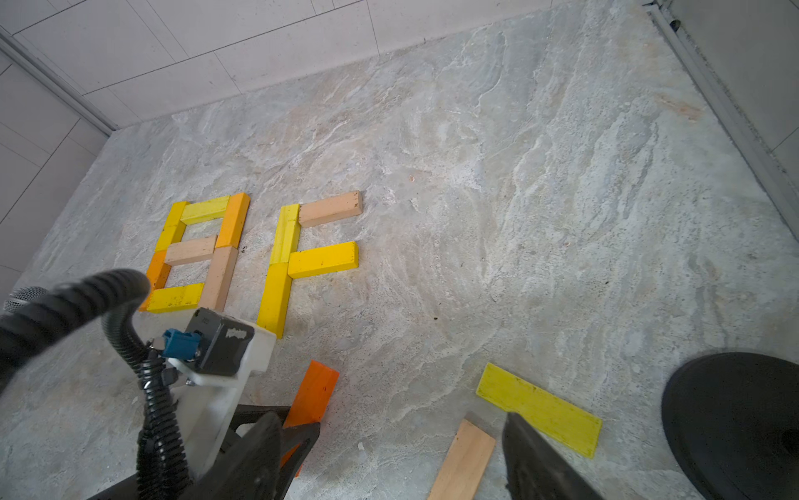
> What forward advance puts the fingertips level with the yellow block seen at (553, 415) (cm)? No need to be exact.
About 9 centimeters, forward only.
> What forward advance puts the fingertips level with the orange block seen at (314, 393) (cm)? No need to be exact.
About 14 centimeters, forward only.
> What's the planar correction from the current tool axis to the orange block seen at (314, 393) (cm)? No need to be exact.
To line the gripper up with the orange block seen at (314, 393) in its own frame, it should move 8 centimeters to the left and 15 centimeters down.
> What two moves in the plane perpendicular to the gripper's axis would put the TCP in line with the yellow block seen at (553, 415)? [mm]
Go 133 millimeters to the right and 114 millimeters down.
